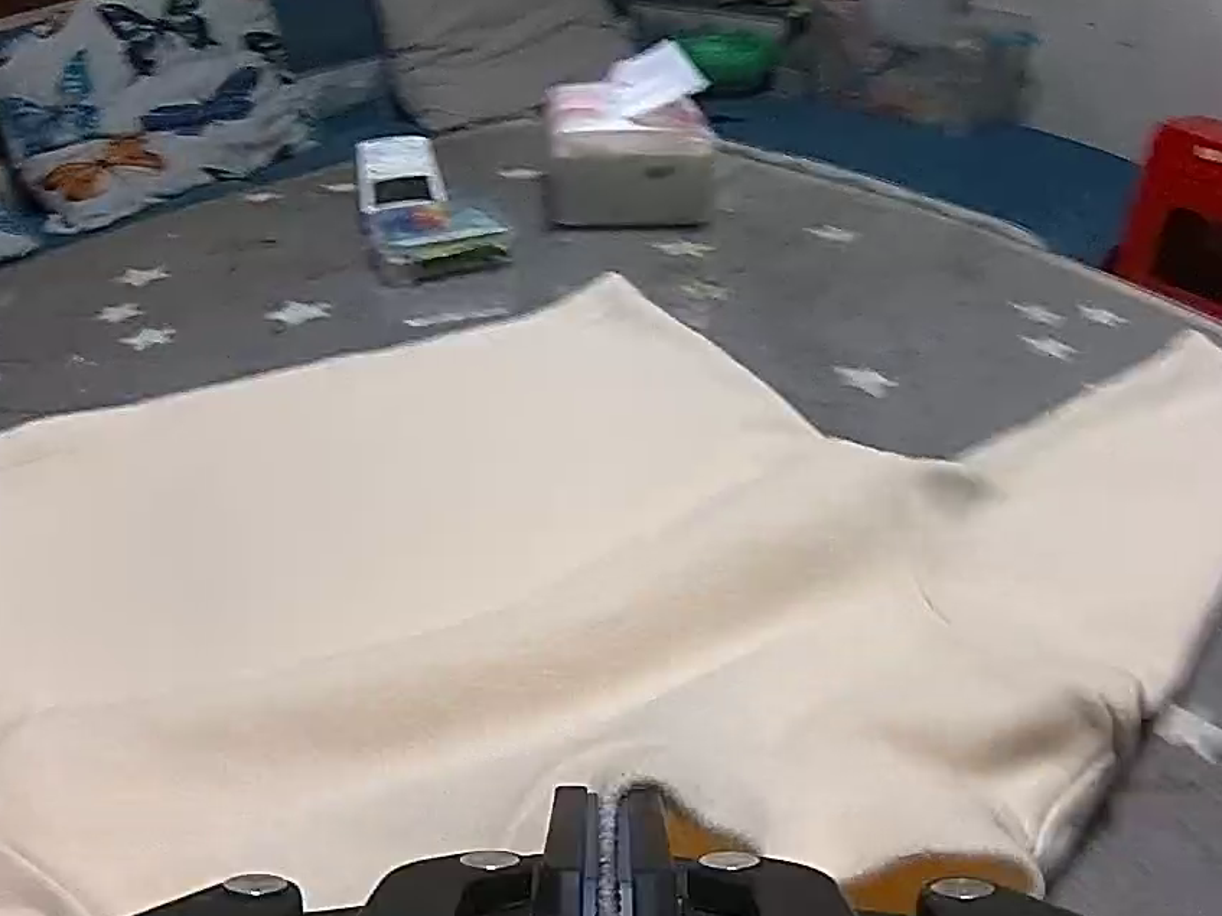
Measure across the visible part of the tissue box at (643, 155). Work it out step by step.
Real size ~ 8.5 cm
Endpoints: (550, 154), (712, 157)
Size in the image = sqrt((712 - 550)**2 + (157 - 154)**2) = 162 px
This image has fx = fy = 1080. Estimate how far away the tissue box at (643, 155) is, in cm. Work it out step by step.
Depth = focal length * real size / size in the image = 1080 * 8.5 / 162 = 56.7 cm
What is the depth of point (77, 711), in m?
0.241
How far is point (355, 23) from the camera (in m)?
2.077
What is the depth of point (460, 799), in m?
0.228
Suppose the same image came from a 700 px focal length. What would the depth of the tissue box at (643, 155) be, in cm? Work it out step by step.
Depth = focal length * real size / size in the image = 700 * 8.5 / 162 = 36.7 cm
